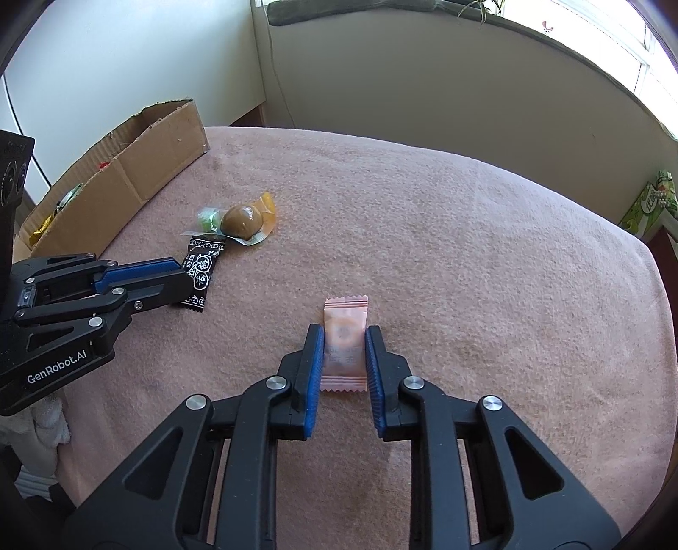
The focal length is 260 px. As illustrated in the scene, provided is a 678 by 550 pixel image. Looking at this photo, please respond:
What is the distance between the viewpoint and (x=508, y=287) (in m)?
0.134

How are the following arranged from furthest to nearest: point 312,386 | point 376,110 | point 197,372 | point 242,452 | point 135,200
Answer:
point 376,110 → point 135,200 → point 197,372 → point 312,386 → point 242,452

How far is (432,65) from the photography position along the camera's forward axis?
42.2 centimetres

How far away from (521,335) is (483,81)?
0.573 meters

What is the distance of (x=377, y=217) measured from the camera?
17.0cm

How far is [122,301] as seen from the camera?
9.1 centimetres

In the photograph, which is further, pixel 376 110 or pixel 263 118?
pixel 263 118

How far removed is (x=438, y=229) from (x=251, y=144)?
202 mm

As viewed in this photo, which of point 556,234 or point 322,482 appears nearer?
point 322,482

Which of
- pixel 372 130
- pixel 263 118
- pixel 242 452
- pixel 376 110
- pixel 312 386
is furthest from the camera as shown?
pixel 263 118

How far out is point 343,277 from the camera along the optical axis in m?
0.145

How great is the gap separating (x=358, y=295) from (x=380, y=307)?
1.3 centimetres

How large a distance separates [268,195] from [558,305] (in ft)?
0.686

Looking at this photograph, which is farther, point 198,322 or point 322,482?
point 198,322

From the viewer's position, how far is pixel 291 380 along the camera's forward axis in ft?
0.272

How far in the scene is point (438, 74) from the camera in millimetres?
434

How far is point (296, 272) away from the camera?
14.9cm

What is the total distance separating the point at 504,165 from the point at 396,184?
1.809 feet

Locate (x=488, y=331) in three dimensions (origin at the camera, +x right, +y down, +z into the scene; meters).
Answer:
(0.078, 0.034, 0.120)

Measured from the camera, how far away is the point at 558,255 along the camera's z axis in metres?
0.144

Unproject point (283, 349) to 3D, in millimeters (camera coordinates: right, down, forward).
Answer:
(-28, 41, 123)

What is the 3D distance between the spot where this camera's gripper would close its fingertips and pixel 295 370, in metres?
0.044

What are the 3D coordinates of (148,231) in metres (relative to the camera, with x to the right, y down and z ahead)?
(-0.163, -0.030, 0.176)

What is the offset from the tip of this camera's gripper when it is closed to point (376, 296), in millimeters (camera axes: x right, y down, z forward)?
(18, -21, 8)

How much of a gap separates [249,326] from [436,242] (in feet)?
0.397

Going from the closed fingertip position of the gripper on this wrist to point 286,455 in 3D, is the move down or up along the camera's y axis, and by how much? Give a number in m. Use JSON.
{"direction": "down", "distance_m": 0.047}

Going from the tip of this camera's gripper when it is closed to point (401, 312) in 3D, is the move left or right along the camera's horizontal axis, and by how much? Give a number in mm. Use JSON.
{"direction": "right", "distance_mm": 30}
